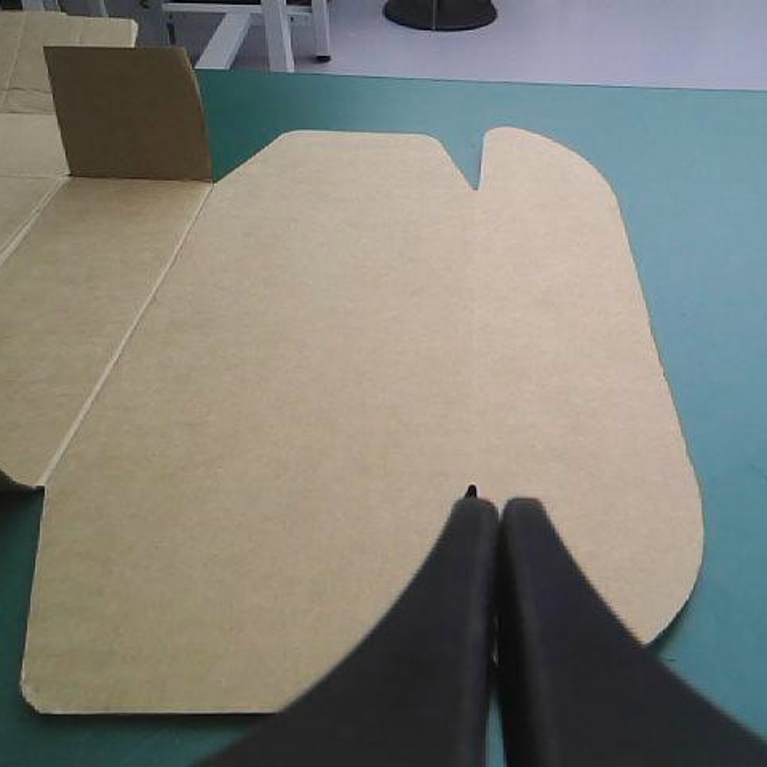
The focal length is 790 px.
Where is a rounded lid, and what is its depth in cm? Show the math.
Position in the image: (361, 366)
Endpoints: (60, 462), (657, 351)
Size in pixels = sqrt((657 - 60)^2 + (462 - 351)^2) = 607 px
Physical size ≈ 29.0 cm
Distance from the camera = focal length * physical size / size in pixels = 790 * 29.0 / 607 = 37.7 cm
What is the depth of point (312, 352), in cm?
40.8
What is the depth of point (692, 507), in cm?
34.3
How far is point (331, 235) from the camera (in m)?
0.50
